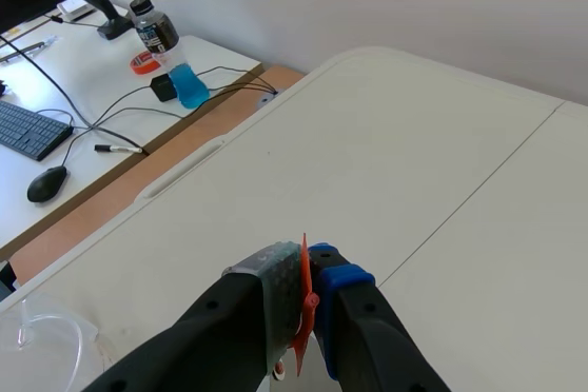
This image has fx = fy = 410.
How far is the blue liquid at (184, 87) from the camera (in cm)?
91.8
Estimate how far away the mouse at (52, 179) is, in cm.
83.7
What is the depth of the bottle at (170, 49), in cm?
83.5
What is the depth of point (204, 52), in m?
1.08
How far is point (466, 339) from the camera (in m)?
0.27
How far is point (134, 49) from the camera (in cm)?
120.6
